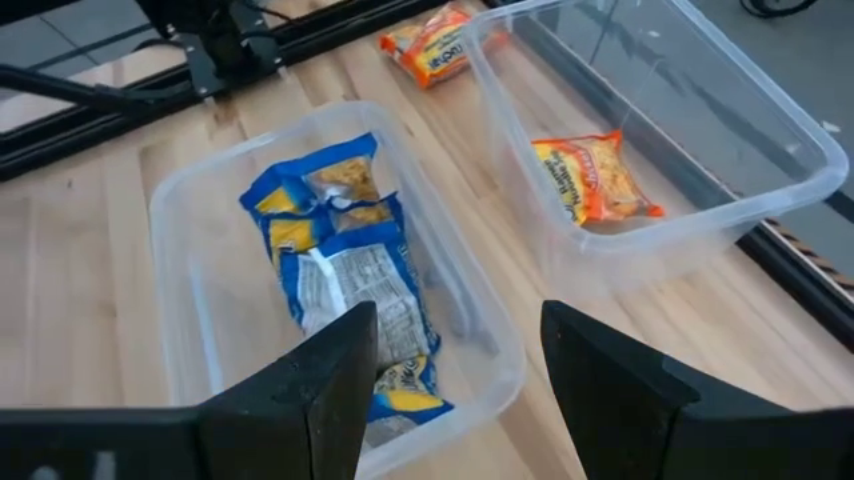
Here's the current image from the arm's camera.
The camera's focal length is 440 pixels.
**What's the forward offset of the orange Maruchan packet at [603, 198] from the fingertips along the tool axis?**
0.294 m.

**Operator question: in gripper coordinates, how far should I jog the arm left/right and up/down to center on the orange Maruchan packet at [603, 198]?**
Right by 0.155 m, down by 0.046 m.

